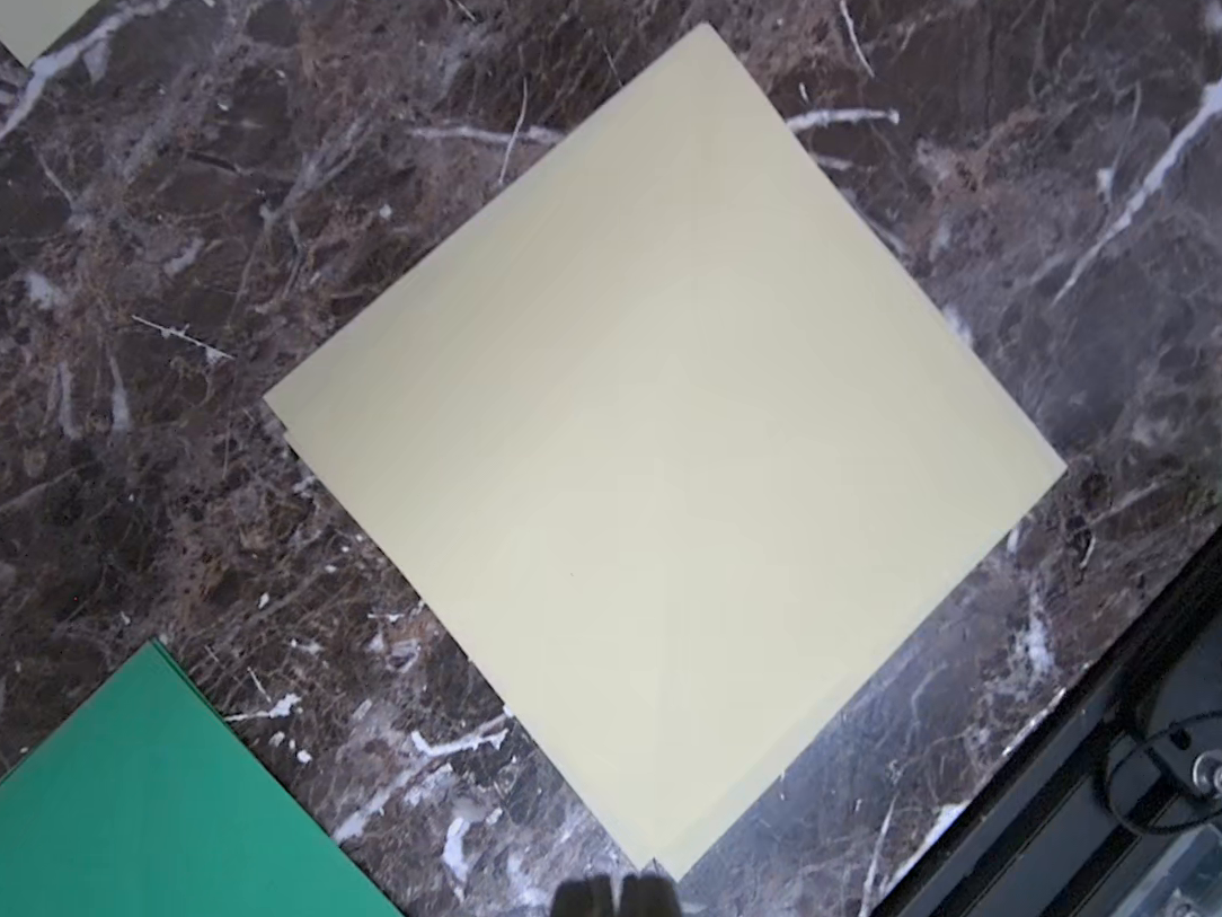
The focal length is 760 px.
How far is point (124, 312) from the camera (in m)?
0.253
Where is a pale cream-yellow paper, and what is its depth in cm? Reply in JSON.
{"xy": [660, 430], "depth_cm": 26.6}
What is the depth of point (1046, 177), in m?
0.278
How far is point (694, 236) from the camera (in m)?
0.268
